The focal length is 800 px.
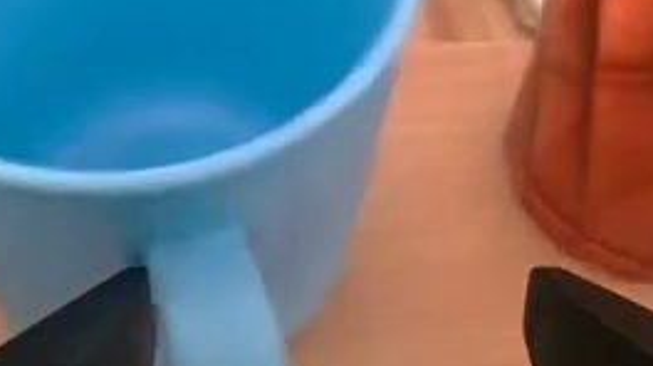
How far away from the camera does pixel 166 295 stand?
0.352 feet

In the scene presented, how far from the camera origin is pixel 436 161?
21.1 cm

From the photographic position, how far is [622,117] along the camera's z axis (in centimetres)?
15.4

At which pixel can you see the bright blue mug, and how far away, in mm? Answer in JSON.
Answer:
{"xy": [112, 58], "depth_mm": 177}

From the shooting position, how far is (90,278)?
0.117 m

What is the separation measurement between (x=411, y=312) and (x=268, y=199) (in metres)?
0.087

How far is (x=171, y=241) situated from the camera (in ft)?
0.358

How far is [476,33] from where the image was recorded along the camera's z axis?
0.288 metres

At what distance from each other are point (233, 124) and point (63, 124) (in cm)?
3.9

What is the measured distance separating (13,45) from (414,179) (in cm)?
10.2

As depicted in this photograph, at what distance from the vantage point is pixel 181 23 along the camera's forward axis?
175 millimetres

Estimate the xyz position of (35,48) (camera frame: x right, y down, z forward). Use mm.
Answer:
(-61, -28, 162)

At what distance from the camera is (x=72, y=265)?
11.4 centimetres

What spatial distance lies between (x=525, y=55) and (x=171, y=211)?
0.509 feet

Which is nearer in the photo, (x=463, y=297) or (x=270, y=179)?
(x=270, y=179)

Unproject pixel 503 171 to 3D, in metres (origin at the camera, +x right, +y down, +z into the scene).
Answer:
(0.045, -0.003, 0.211)

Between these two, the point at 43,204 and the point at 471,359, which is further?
the point at 471,359

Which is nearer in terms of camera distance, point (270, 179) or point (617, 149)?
point (270, 179)
